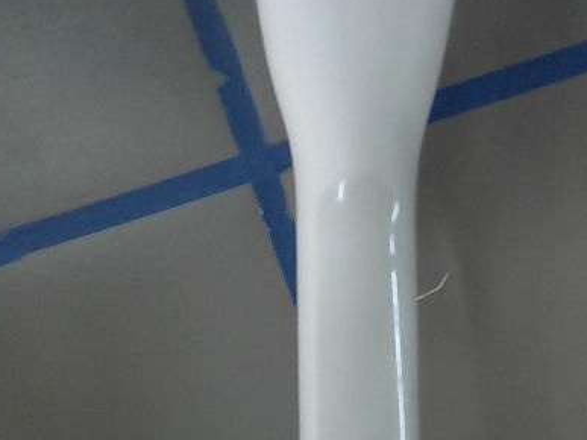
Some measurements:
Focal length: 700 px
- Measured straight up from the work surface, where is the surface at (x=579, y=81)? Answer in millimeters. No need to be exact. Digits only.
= 0
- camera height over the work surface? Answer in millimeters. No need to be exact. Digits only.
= 222
